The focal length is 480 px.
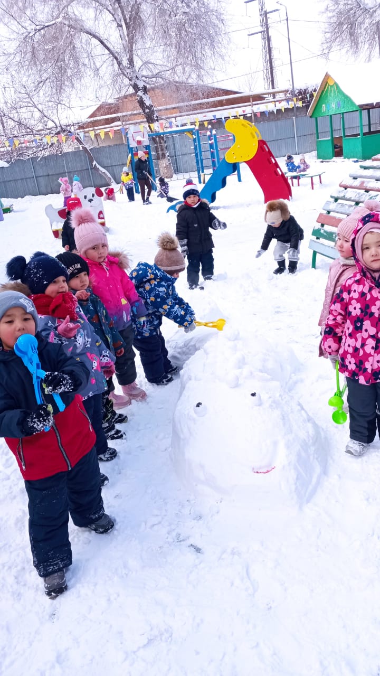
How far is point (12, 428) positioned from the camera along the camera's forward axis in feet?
6.80

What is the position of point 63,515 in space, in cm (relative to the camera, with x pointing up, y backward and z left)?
(-91, -245, 64)

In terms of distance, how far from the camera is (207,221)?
684 cm

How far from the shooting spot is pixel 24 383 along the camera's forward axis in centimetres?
224

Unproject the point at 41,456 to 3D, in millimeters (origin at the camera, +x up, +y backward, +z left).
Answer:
(-567, -2303, 709)

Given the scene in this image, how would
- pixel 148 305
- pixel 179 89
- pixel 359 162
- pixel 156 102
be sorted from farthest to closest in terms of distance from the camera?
pixel 156 102 → pixel 179 89 → pixel 359 162 → pixel 148 305

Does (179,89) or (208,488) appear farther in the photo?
(179,89)

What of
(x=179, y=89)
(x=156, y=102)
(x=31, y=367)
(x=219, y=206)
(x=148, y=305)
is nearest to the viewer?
(x=31, y=367)

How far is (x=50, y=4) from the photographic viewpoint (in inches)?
741

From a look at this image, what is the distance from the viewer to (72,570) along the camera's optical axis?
8.29 ft

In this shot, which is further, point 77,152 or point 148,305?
point 77,152

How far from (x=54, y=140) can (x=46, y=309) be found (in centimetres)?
2306

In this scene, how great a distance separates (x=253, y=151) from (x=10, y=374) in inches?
266

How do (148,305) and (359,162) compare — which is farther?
(359,162)

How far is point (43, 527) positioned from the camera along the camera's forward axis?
2404mm

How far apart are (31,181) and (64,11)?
7338 mm

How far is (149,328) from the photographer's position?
4.19 metres

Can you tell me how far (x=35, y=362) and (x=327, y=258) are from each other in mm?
5950

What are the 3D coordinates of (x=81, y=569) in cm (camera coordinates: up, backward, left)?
(-121, -253, 57)

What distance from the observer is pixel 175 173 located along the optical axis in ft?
76.4

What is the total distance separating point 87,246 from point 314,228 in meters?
3.86

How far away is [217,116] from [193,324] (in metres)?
20.9

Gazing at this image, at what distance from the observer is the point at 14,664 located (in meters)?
2.09
